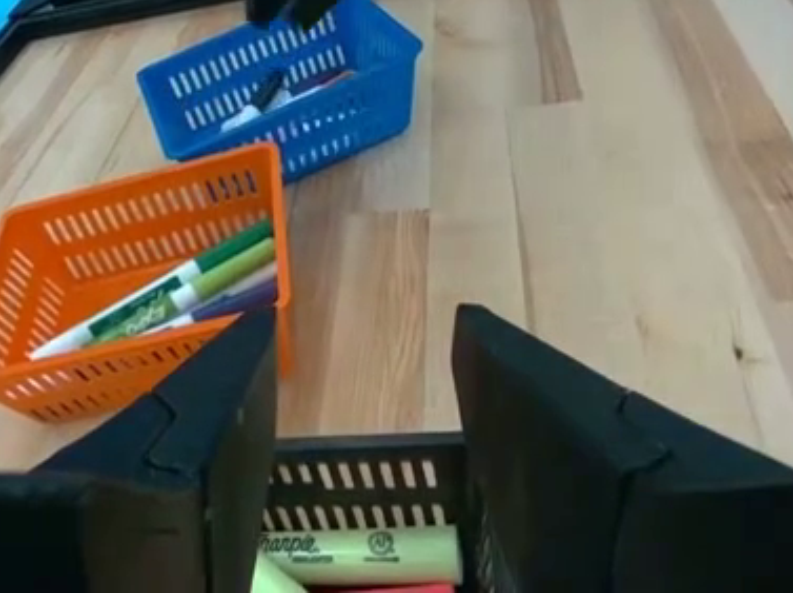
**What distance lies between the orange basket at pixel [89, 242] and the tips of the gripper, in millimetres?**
The orange basket at pixel [89, 242] is 290 millimeters away.

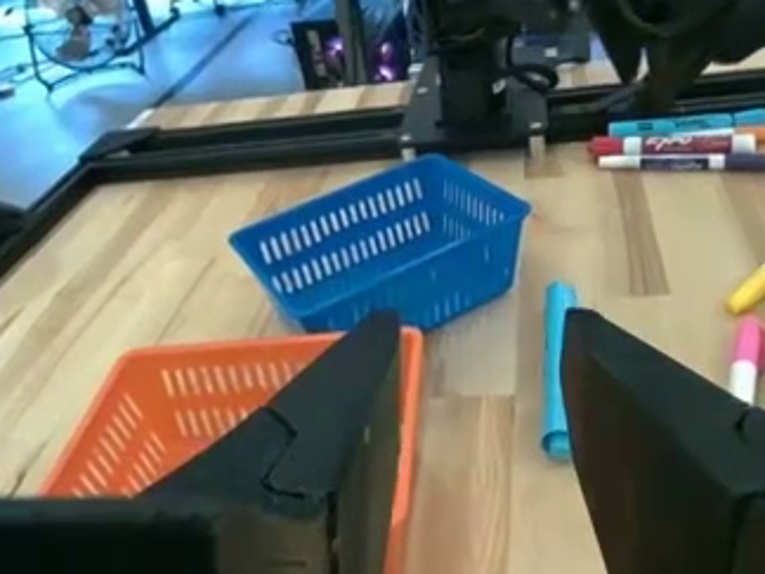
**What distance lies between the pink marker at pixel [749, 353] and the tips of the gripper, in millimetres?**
The pink marker at pixel [749, 353] is 310 millimeters away.

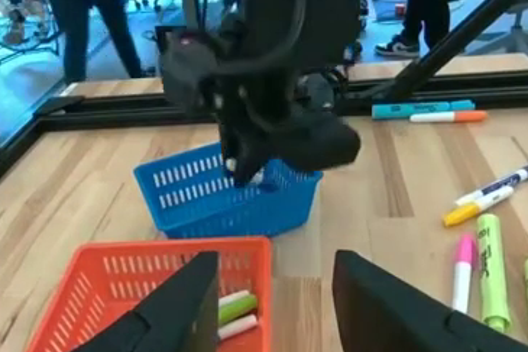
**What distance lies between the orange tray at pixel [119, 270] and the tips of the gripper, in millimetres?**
The orange tray at pixel [119, 270] is 291 millimeters away.

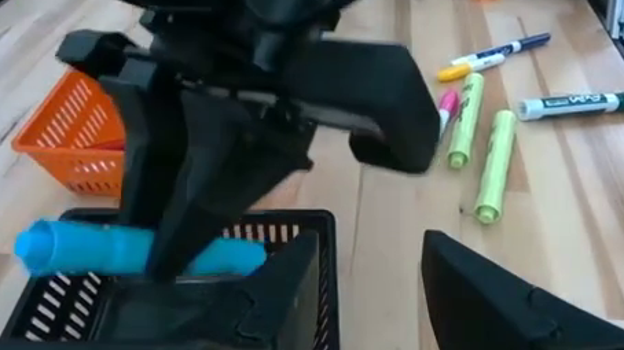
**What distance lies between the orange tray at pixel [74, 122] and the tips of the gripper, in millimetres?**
The orange tray at pixel [74, 122] is 313 millimeters away.

